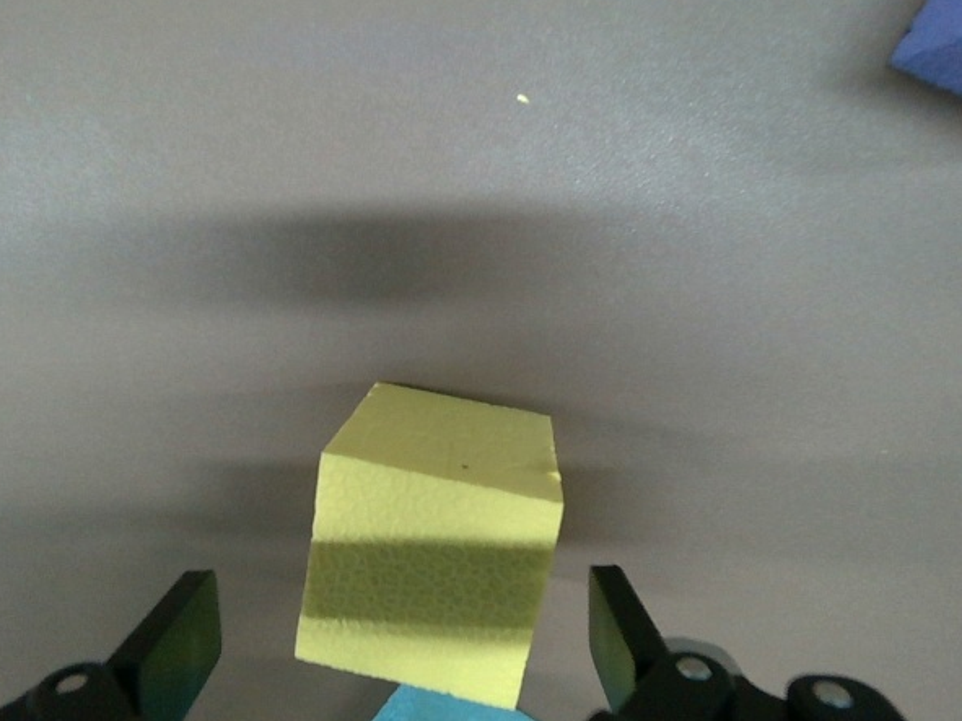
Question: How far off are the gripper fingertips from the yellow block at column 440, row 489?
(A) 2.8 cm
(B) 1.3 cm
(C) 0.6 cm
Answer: (A) 2.8 cm

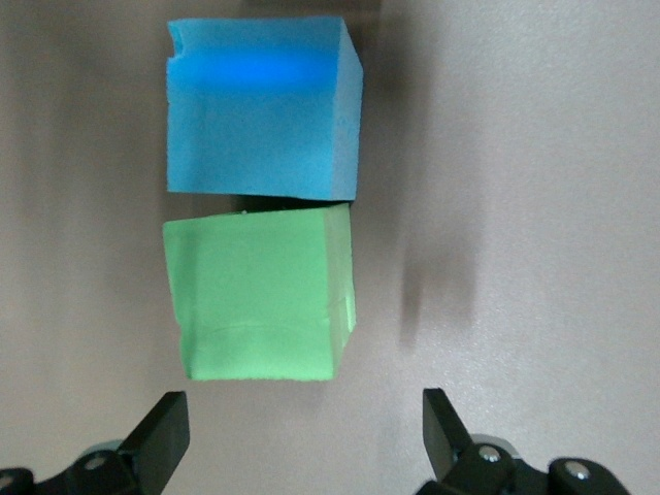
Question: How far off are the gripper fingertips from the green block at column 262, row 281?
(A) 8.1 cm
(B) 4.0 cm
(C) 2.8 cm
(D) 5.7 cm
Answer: (D) 5.7 cm

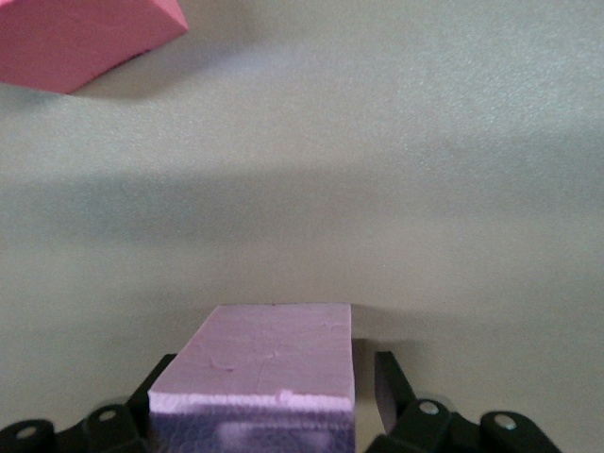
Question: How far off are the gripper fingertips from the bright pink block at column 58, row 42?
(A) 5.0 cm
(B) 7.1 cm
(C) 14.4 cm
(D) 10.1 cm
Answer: (C) 14.4 cm

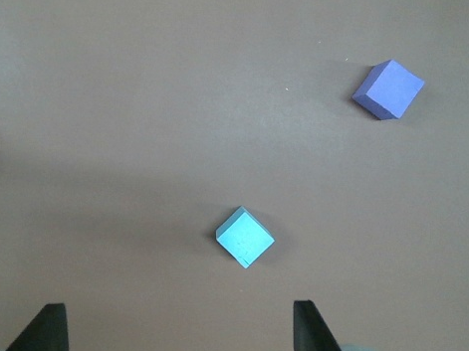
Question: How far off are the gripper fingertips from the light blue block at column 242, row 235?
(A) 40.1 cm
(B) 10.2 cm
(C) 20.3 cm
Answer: (A) 40.1 cm

